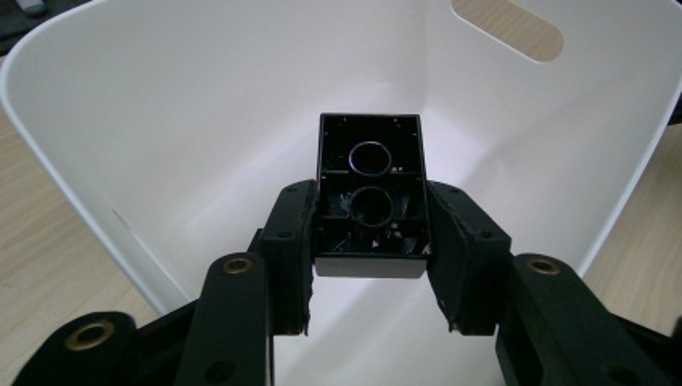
Check whether the distance from the camera to the white bin at x=200, y=103 is below 9 cm.
No
The spot at x=82, y=65 is how far from the white bin at x=200, y=103, in cm?
6.5
Work out which of the black brick at x=370, y=193 and the spot at x=296, y=44 is closer to the camera.
black brick at x=370, y=193
